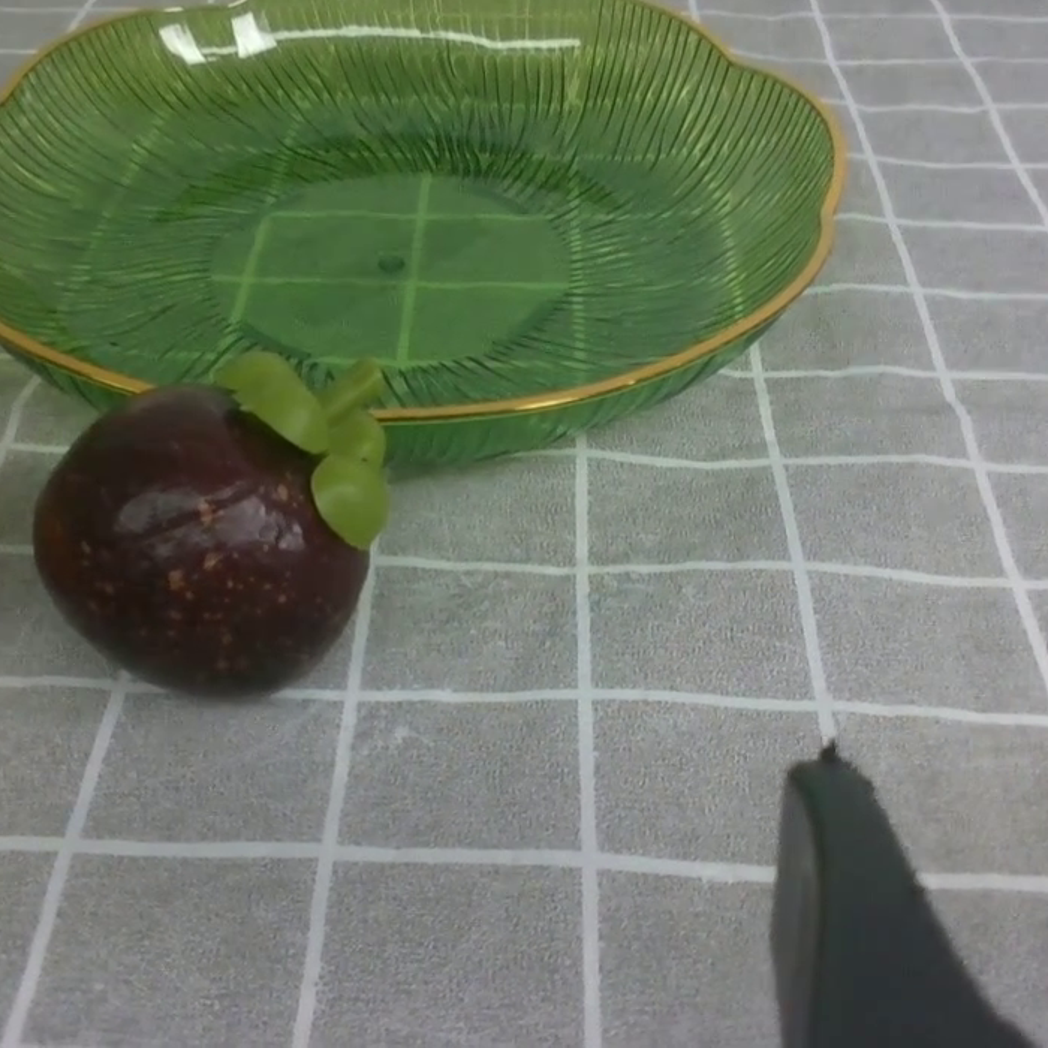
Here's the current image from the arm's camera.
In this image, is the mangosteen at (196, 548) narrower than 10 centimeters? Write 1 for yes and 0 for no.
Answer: 1
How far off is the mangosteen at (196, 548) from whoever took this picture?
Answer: 9.7 inches
